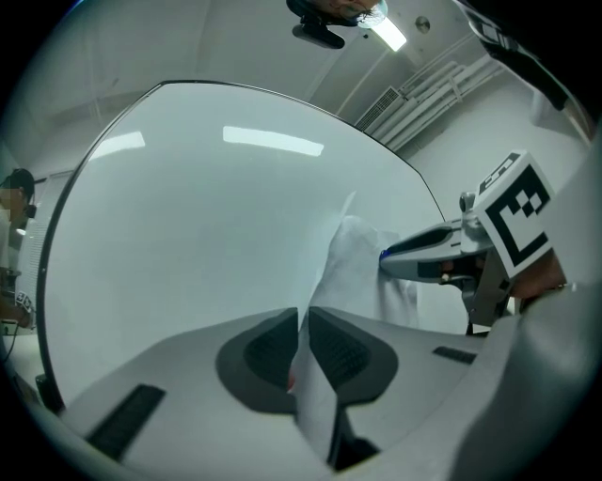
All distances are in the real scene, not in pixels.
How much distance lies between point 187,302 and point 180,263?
0.104 feet

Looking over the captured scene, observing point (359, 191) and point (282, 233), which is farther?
point (359, 191)

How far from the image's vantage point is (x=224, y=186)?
0.440ft

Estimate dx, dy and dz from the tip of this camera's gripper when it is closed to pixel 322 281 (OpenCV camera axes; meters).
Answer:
(0.013, -0.010, 0.029)

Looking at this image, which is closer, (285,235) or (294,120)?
(285,235)

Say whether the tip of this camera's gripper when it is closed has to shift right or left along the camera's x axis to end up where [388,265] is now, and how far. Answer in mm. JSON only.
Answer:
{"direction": "right", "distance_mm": 102}

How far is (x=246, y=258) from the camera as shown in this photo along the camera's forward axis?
11.8cm

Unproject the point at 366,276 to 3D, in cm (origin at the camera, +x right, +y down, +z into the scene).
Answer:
(8.0, 4.8, 16.4)

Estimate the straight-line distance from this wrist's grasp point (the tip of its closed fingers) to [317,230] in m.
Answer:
0.082

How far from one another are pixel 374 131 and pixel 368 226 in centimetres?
226.4

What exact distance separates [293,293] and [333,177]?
189mm

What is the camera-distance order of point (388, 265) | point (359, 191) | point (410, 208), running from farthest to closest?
point (410, 208)
point (359, 191)
point (388, 265)

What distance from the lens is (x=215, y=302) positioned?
94 millimetres

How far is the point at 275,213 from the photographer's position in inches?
5.80

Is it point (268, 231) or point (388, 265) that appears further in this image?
point (388, 265)

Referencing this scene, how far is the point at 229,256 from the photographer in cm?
11.2

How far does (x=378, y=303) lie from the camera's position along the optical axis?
156 millimetres

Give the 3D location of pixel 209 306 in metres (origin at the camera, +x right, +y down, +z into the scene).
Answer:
(-0.070, 0.052, 0.091)

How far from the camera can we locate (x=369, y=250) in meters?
0.183

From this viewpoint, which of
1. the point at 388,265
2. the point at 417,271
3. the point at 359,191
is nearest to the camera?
the point at 417,271

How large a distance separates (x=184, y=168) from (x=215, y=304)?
0.145m

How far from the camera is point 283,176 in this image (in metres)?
0.174

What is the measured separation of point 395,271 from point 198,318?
8.07 inches

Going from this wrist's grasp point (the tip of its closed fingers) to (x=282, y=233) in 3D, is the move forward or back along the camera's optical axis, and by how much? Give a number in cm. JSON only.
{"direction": "forward", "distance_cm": 3.2}

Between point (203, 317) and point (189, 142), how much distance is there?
0.203 m

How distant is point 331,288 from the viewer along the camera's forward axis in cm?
13.9

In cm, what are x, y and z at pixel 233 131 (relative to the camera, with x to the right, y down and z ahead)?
(-10.1, -15.9, 17.1)
